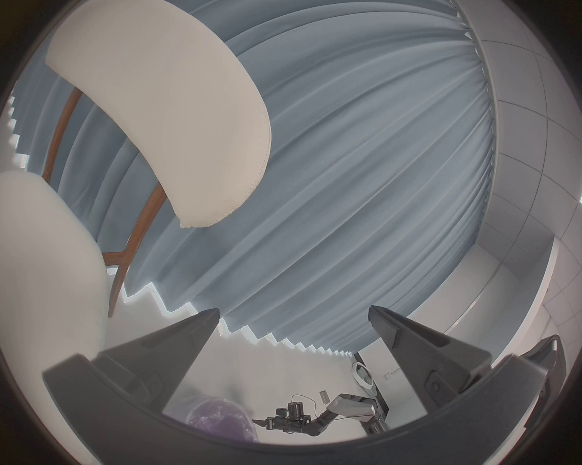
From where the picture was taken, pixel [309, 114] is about 0.372 meters away.
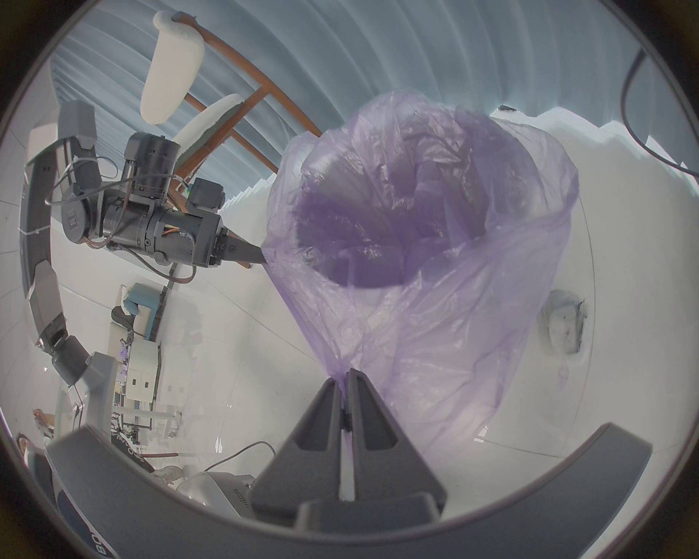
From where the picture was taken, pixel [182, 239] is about 0.152 meters away.
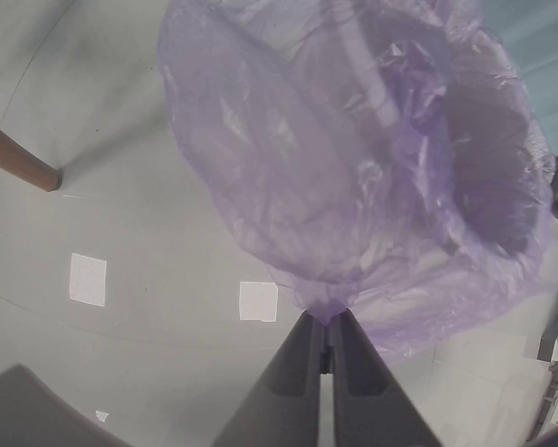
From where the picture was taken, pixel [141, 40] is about 0.240 meters away.
